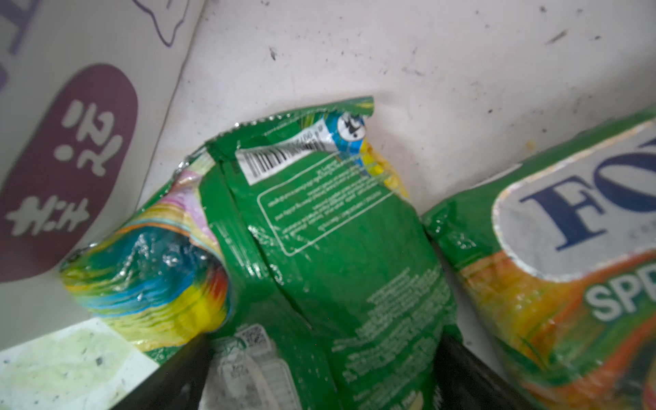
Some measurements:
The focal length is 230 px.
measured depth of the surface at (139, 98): 8.9cm.
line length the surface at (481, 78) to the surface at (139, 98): 14.4cm.
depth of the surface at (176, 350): 8.2cm.
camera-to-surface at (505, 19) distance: 10.3cm.
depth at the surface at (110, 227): 9.6cm.
